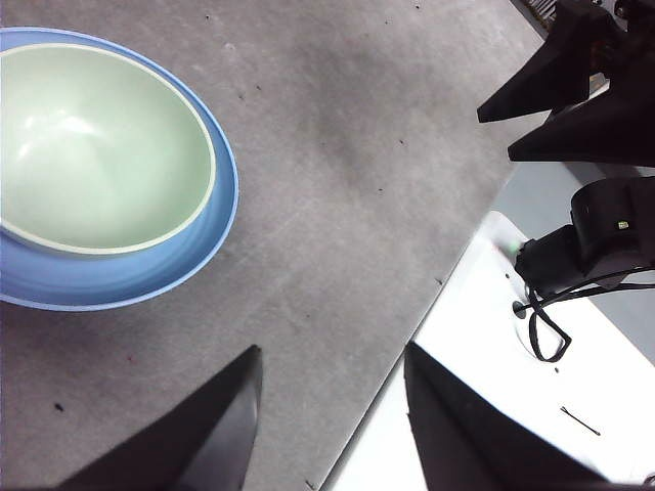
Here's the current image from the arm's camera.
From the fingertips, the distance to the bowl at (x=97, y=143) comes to 24.3 centimetres.
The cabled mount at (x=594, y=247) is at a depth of 41.5 centimetres.
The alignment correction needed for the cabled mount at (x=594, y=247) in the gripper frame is 22.9 centimetres to the right and 7.5 centimetres down.
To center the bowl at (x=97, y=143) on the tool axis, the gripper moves 14.9 centimetres to the left and 2.9 centimetres up.
